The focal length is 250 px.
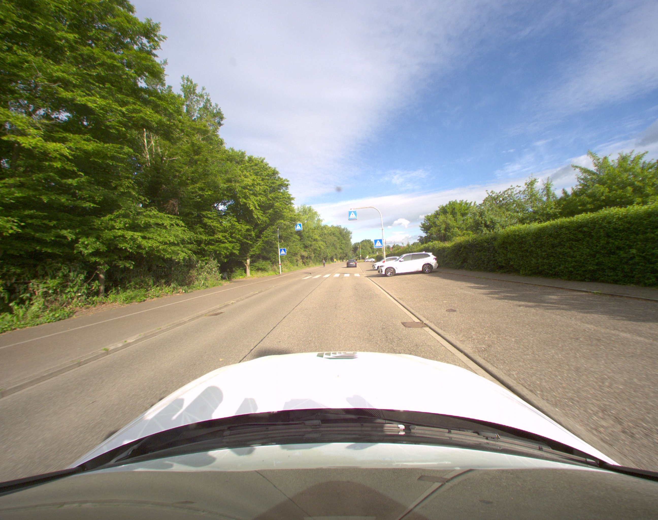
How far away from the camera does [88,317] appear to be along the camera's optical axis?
8482 millimetres

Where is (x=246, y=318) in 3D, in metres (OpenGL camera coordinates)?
(-2.67, -1.80, -7.53)

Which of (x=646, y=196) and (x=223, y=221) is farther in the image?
(x=223, y=221)

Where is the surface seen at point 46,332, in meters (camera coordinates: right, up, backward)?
(-7.89, -2.01, -6.76)

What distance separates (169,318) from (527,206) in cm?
1802

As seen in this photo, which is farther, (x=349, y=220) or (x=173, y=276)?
(x=349, y=220)

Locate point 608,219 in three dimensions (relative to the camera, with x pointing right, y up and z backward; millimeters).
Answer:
(8694, 1227, -7781)

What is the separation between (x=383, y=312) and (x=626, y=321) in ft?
15.8

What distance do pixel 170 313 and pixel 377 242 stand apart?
17.0 meters

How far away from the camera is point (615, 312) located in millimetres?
5337

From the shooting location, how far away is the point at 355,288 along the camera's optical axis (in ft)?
43.2

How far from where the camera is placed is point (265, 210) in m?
27.5

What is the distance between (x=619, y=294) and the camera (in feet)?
21.9

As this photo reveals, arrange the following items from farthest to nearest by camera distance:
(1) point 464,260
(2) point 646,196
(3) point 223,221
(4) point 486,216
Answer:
(4) point 486,216 > (3) point 223,221 > (1) point 464,260 > (2) point 646,196

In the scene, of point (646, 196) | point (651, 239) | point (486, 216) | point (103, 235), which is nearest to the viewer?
point (651, 239)

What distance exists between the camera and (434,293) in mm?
9726

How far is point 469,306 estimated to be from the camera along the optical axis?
7.12 metres

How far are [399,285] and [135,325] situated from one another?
11417 millimetres

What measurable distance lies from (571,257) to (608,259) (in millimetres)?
1331

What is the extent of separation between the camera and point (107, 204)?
30.4 ft

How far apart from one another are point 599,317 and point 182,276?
19.6 meters

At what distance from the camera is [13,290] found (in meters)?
8.26
